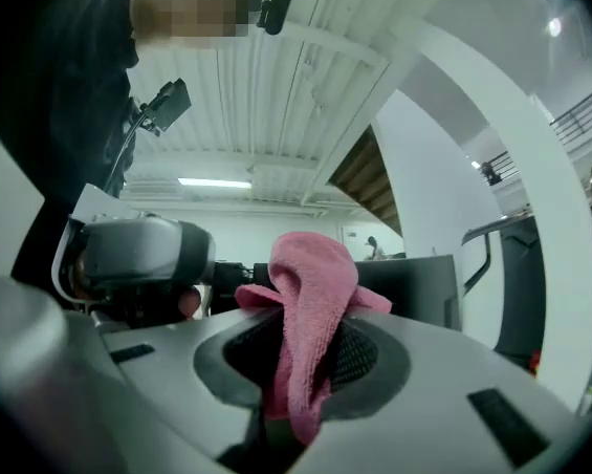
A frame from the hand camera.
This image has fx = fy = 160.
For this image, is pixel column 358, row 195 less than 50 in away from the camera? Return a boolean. false
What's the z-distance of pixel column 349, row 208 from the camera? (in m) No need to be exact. approximately 3.62 m
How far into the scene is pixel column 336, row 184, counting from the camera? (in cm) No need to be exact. approximately 271 cm
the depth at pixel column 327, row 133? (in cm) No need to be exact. approximately 186 cm
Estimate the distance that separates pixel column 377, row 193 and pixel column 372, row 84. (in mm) approximately 1767 mm
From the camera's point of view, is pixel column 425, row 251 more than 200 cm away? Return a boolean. false
